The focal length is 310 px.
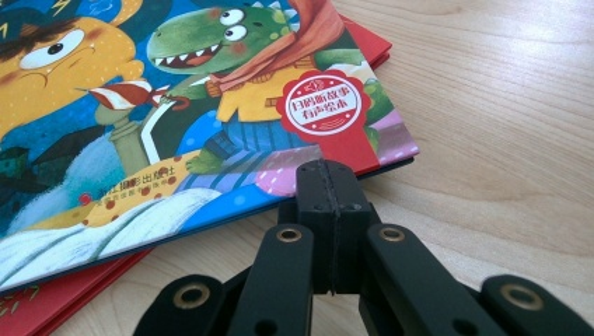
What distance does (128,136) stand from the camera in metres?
0.125

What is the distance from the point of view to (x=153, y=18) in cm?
17.6

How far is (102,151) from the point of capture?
12.2 centimetres

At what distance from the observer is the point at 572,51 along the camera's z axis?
155mm

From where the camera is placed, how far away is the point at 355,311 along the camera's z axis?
0.372 ft

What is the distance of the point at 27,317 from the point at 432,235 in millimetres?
162

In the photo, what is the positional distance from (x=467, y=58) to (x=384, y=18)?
0.054 metres

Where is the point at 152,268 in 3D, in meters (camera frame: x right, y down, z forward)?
(-0.063, 0.044, 0.132)

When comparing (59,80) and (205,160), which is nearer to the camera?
(205,160)

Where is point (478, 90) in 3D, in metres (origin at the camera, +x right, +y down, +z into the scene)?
(0.091, -0.039, 0.152)

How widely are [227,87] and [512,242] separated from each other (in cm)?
13.2

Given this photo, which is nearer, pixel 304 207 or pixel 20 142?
pixel 304 207

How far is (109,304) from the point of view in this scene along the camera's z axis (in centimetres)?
12.6

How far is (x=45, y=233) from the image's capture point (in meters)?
0.104

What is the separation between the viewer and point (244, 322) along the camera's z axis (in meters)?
0.046

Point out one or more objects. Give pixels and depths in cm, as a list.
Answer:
- red book (42, 300): 11.9 cm
- blue book (175, 119): 12.7 cm

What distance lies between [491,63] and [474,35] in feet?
0.072

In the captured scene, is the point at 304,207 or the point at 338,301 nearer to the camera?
the point at 304,207
